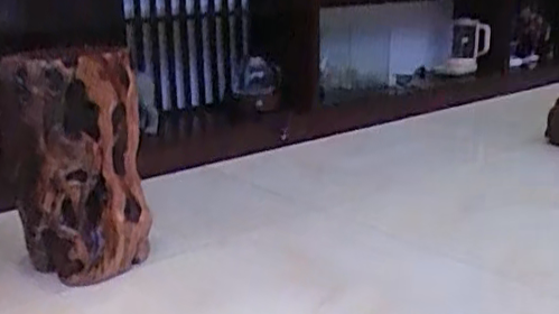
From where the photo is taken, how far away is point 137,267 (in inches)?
53.94

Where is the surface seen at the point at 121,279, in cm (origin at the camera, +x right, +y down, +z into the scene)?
(-30.6, 23.8, 133.1)

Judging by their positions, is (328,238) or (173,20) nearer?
(328,238)

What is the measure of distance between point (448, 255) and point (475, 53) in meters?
1.563

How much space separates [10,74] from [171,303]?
0.501 metres

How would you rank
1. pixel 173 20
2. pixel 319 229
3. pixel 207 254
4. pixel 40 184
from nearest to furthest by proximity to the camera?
pixel 40 184, pixel 207 254, pixel 319 229, pixel 173 20

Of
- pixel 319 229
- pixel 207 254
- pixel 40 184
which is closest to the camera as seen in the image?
pixel 40 184

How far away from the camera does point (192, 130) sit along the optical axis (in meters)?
2.479

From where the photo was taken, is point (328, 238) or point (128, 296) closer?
point (128, 296)

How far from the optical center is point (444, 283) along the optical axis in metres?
1.442

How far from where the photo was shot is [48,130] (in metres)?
1.222

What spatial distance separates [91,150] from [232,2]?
1.427 meters

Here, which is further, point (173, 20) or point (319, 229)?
point (173, 20)

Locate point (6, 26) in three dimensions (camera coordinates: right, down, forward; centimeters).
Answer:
(-68.4, -32.7, 172.1)

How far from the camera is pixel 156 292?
50.58 inches

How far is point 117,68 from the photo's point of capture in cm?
139.0

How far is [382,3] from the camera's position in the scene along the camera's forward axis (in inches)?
90.06

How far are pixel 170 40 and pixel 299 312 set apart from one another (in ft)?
4.703

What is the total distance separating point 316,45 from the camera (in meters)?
2.661

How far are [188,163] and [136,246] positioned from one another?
29.80 inches

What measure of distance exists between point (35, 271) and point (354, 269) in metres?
0.680

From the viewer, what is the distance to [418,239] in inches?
58.79

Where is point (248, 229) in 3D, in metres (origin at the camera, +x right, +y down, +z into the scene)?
(-0.074, 0.170, 1.621)
